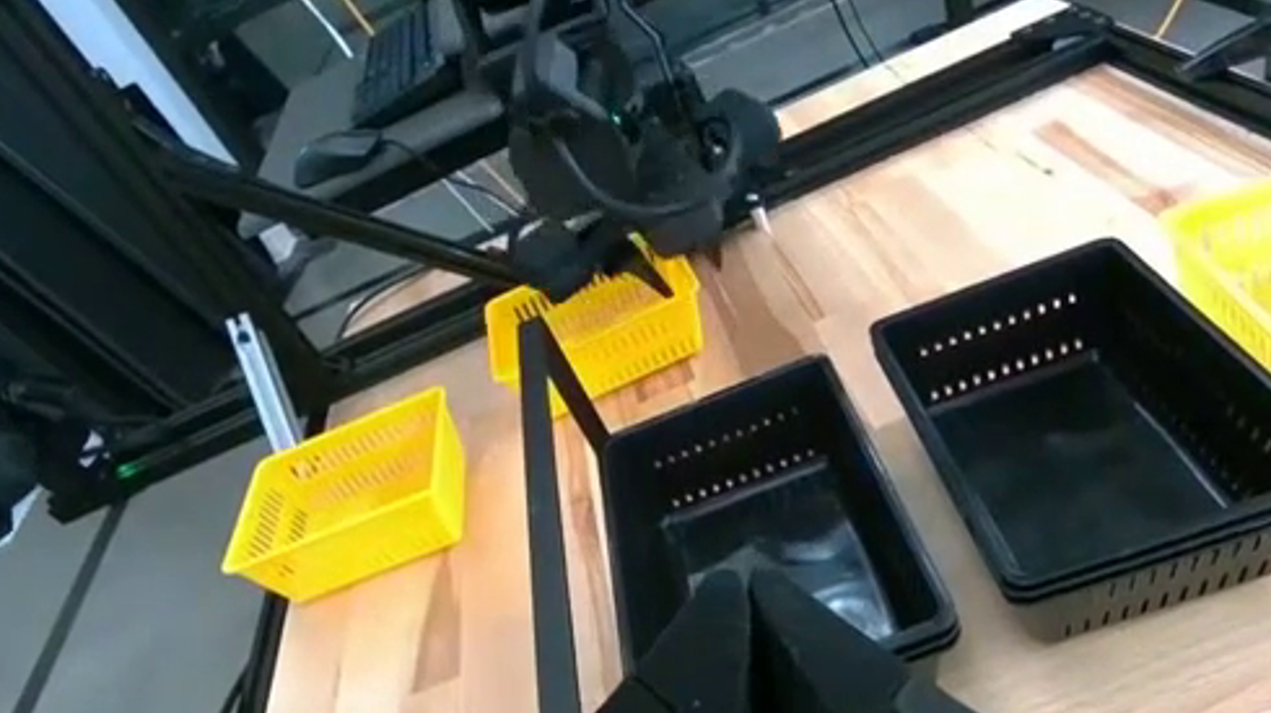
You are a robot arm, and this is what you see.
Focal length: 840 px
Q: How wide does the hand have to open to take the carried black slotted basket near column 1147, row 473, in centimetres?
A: 11.6 cm
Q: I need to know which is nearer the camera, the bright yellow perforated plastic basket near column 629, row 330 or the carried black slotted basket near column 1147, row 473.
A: the carried black slotted basket
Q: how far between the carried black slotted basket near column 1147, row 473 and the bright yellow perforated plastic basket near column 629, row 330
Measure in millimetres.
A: 336 mm
